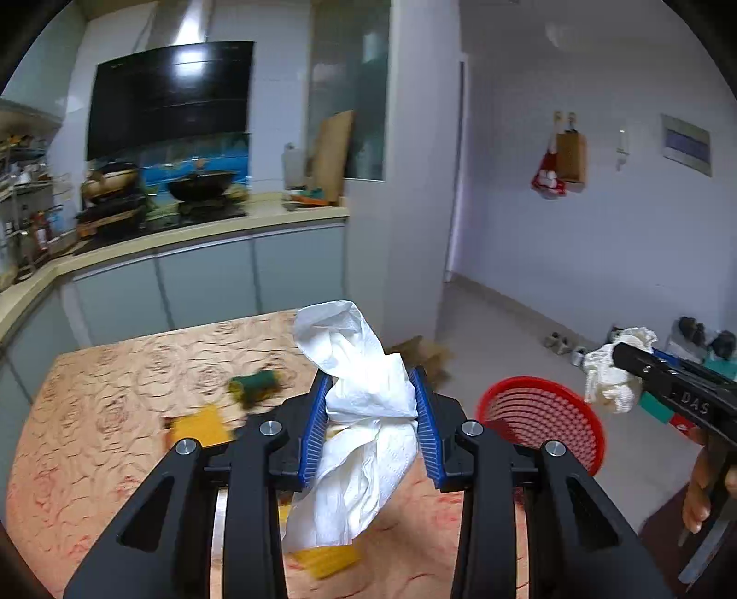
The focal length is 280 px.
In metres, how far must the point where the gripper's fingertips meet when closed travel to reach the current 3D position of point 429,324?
1.152

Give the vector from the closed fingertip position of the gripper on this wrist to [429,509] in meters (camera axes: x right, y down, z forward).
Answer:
(0.058, 0.155, 0.082)

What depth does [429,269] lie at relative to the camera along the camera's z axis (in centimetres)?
109.5

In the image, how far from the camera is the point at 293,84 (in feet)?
3.810

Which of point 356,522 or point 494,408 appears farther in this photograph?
point 494,408

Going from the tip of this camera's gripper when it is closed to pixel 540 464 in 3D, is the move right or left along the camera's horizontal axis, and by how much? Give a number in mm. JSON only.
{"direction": "right", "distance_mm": 48}

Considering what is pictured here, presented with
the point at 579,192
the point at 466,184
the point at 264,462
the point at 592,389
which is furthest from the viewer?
the point at 466,184

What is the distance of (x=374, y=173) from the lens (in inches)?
35.80

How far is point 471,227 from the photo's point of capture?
2226mm

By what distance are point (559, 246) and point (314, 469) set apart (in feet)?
6.822

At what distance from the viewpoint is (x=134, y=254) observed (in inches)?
27.62

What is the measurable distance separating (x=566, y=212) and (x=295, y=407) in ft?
6.740

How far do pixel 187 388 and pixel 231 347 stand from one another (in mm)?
112

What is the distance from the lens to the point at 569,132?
124.3 centimetres

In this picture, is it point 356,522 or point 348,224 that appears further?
point 348,224

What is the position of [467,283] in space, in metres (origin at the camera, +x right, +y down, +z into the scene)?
(0.873, -0.200, 2.384)

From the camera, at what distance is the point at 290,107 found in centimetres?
122.6

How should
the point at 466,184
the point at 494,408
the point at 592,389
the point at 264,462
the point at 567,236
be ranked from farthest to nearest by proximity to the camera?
the point at 466,184
the point at 567,236
the point at 494,408
the point at 592,389
the point at 264,462

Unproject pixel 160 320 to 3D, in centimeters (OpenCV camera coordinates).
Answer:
(-75.3, 5.3, 83.4)

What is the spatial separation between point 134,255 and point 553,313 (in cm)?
239.6

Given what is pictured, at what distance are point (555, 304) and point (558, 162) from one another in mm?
1001

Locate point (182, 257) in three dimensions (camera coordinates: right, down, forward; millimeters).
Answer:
(-633, -166, 810)

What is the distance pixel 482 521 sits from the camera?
1.71 inches

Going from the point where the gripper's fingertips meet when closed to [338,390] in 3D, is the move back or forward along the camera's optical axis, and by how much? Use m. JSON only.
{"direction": "back", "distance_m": 0.031}

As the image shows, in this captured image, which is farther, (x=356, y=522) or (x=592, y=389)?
(x=592, y=389)

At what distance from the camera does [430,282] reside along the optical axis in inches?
44.55

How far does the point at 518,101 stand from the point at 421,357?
1.954 m
